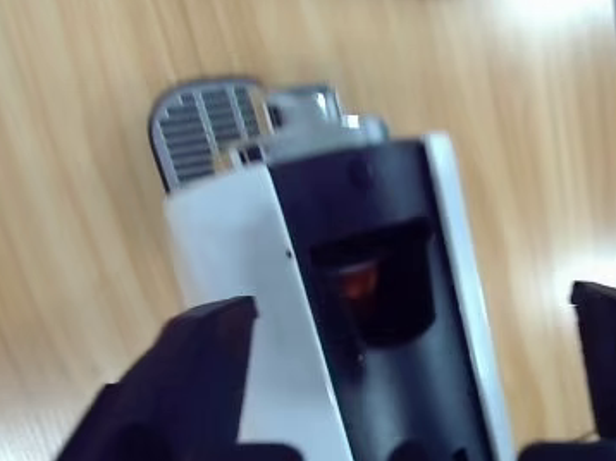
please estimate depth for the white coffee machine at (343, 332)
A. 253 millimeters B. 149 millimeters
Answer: B
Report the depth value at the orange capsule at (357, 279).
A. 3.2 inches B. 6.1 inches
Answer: B
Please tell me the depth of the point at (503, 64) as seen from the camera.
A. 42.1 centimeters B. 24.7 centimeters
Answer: A
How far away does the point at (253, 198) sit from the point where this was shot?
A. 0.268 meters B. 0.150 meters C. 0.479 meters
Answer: B
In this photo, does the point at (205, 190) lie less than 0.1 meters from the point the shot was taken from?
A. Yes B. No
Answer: B
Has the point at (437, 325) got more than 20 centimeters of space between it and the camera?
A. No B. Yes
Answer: A
